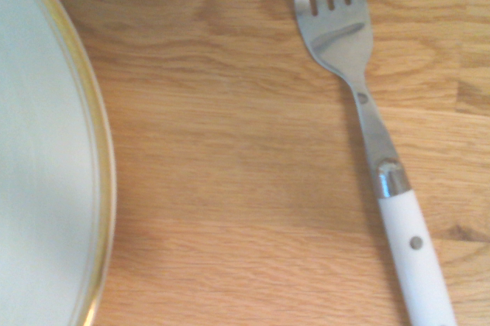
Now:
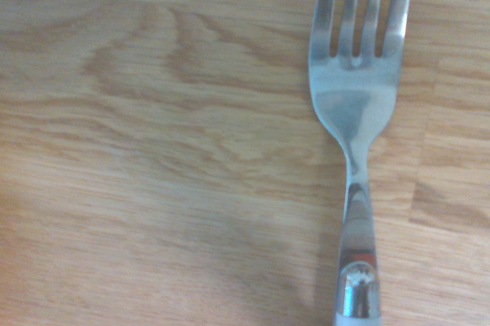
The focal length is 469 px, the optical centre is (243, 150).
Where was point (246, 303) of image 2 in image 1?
[334, 190]
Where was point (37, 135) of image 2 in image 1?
[161, 71]
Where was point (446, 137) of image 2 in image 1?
[478, 45]
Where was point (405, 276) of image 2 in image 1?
[457, 156]
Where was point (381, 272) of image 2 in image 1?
[437, 153]
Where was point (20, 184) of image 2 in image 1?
[150, 110]
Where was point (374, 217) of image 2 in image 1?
[429, 113]
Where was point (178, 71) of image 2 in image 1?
[267, 11]
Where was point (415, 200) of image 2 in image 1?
[458, 94]
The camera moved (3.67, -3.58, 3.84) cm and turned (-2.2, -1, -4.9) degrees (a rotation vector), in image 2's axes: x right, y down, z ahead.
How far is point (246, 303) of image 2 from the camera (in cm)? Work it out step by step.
Same point in image 1: (334, 190)
Lens distortion: small
With the camera's turn undone = (334, 190) rotated by (2.2, 1, 4.9) degrees = (339, 180)
Parallax in y = 180 − 303 = -123 px
Pixels from centre = 180 − 150 = 30 px
Depth = (focal length × move down − pixels from centre × move ahead) ÷ parallax = (469 × (-3.58) − 30 × 3.84) ÷ (-123) = (-1679.02 − 115.2) ÷ (-123) = -1794.22 ÷ (-123) = 14.6 cm
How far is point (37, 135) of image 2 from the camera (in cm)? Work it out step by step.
Same point in image 1: (161, 71)
Lens distortion: small
With the camera's turn undone = (161, 71) rotated by (2.2, 1, 4.9) degrees = (177, 46)
Parallax in x = 177 − 37 = 140 px
Pixels from centre = 177 − 243 = -66 px
Depth = (focal length × move right − pixels from centre × move ahead) ÷ parallax = (469 × 3.67 − (-66) × 3.84) ÷ 140 = (1721.23 − (-253.44)) ÷ 140 = 1974.67 ÷ 140 = 14.1 cm
